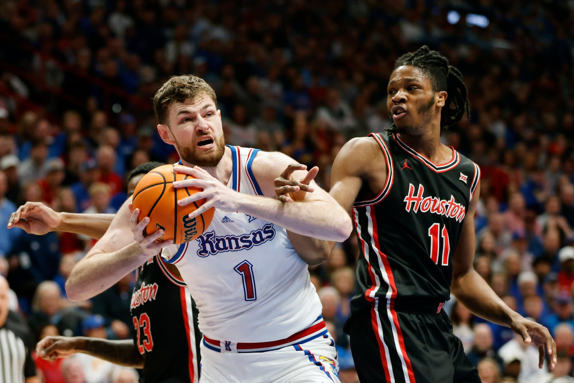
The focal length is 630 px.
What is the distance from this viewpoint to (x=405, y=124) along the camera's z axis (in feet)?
13.0

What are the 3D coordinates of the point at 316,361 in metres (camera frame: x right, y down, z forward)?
(0.16, 0.92, 3.40)

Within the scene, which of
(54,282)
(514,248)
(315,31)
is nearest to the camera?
(54,282)

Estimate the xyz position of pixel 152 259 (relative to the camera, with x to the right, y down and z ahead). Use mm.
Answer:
(-912, 461, 4270)

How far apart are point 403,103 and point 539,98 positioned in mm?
13500

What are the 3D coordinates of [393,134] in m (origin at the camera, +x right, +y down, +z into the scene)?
(0.70, -0.38, 4.16)

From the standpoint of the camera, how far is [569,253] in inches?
385

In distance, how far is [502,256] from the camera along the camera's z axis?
1052cm

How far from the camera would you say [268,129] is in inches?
473

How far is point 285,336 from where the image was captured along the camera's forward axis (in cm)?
345

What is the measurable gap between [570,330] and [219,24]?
931 centimetres

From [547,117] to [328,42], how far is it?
18.1 feet

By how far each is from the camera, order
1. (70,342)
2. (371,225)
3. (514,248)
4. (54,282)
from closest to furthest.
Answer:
(371,225) → (70,342) → (54,282) → (514,248)

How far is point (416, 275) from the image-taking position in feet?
12.1

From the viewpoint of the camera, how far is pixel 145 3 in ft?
42.1

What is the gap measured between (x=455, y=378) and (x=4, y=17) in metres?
10.3

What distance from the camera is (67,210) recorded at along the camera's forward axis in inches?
319

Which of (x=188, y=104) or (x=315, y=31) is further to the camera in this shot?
(x=315, y=31)

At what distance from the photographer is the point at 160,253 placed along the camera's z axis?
3.77 m

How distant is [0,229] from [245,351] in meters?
5.57

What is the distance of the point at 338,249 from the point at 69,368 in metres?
4.22

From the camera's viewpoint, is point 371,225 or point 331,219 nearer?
point 331,219

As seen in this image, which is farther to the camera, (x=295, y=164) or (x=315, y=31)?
(x=315, y=31)
